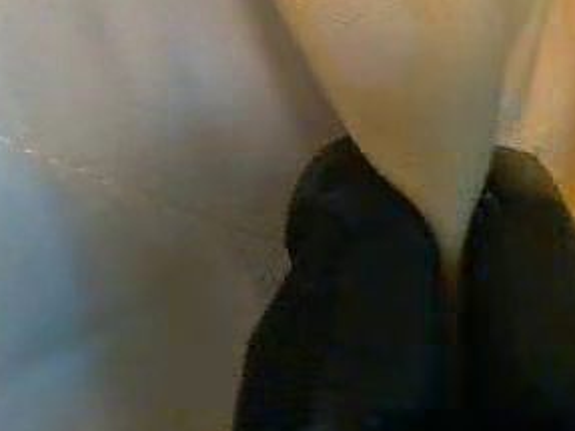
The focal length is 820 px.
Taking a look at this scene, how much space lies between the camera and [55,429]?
99 millimetres

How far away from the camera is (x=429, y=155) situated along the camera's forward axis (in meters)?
0.07

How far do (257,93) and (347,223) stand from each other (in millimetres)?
33

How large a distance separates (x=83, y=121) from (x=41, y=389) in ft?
0.10

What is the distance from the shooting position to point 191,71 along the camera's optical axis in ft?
0.30

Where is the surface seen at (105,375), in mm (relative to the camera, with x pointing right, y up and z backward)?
(-21, -18, -99)

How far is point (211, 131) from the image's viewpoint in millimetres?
94

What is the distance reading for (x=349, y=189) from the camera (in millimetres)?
68

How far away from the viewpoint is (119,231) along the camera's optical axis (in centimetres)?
9.6

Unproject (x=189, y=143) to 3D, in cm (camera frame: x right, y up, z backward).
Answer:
(-1.1, 0.8, -9.4)

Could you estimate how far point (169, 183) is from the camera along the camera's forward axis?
96 millimetres

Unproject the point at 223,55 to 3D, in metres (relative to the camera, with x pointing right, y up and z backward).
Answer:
(-0.007, 0.018, -0.092)

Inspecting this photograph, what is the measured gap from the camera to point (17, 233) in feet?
0.30

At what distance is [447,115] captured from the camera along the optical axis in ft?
0.22
